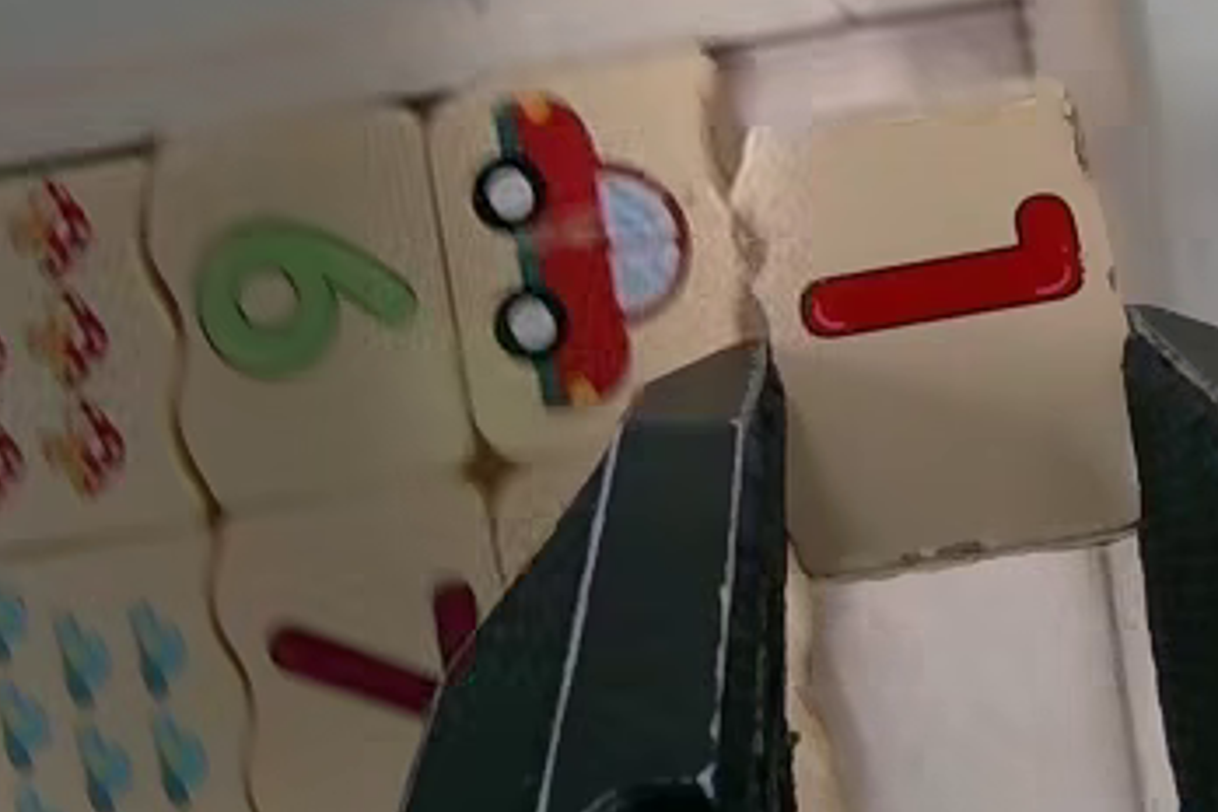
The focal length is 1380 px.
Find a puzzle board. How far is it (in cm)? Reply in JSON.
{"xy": [208, 327], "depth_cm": 13.3}
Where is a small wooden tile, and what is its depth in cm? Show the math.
Location: (582, 208)
Edge pixels: (452, 279), (732, 238)
Span in the image = √((732 − 452)² + (279 − 238)²) = 283 px
Physical span ≈ 2.7 cm
Distance from the camera = focal length × physical span / span in the image = 1380 × 2.7 / 283 = 13.2 cm
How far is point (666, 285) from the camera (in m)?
0.129
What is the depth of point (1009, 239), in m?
0.101
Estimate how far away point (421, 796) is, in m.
0.061
